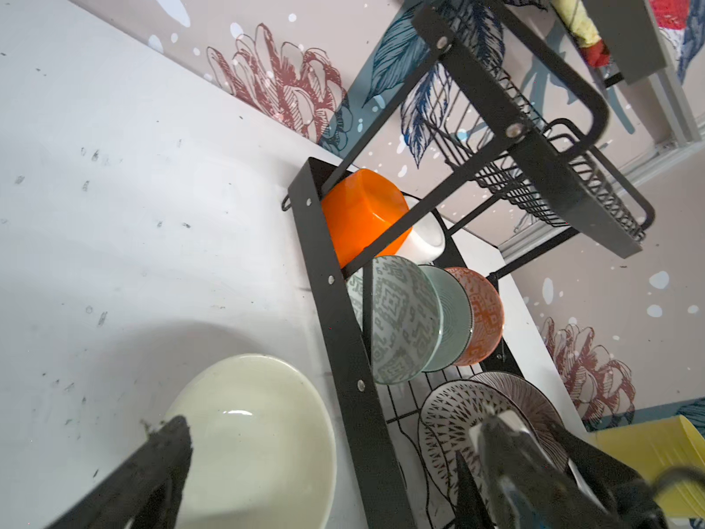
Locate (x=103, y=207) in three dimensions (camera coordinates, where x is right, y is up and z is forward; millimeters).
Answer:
(-218, 46, 244)

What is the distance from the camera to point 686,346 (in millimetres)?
608

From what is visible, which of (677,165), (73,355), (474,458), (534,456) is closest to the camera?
(534,456)

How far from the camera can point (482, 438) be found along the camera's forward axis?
100 millimetres

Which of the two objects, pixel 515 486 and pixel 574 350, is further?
pixel 574 350

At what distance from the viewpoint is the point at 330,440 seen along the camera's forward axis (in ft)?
0.677

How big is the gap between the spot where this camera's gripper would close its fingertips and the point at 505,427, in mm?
51

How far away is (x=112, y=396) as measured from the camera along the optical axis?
0.191 meters

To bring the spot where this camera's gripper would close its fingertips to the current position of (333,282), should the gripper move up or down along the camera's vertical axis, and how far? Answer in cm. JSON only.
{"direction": "up", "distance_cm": 3.3}

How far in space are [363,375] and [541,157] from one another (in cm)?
19.1

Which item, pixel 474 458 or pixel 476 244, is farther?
pixel 476 244

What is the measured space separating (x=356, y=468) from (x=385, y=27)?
1.776 ft

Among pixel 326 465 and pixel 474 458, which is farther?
pixel 474 458

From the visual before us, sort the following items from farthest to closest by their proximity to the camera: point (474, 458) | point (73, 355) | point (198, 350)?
point (474, 458)
point (198, 350)
point (73, 355)

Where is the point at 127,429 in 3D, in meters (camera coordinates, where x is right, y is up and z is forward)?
(-0.149, -0.101, 0.188)

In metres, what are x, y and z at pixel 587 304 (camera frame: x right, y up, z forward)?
(0.552, -0.089, 0.745)

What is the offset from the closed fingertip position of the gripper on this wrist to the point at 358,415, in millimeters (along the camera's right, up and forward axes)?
(11, -69, 158)

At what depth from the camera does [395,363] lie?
317mm

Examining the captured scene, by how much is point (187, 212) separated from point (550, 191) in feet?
1.003

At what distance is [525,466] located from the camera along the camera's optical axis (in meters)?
0.077

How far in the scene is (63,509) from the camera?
15.5cm

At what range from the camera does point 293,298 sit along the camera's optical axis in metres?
0.328

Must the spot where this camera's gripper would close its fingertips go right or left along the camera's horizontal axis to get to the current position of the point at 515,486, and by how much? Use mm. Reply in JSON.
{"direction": "right", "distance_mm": 49}

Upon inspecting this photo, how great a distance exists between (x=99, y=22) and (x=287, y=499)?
1.732 feet

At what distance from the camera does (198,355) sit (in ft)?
0.778

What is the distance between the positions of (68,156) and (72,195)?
4.1 cm

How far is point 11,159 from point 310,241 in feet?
0.838
